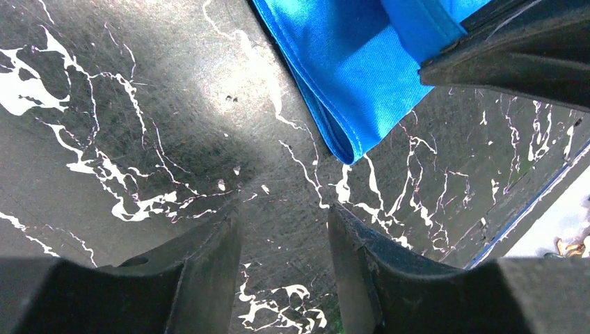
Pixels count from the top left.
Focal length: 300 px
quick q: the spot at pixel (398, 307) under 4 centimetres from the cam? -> No
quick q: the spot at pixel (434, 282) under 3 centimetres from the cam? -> No
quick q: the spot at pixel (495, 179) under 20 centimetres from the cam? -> No
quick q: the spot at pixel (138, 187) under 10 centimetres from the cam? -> No
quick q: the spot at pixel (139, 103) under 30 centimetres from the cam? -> Yes
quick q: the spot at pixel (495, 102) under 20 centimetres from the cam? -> No
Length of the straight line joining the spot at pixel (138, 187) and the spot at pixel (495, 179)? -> 35.1 centimetres
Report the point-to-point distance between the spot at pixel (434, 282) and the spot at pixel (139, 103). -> 13.7 centimetres
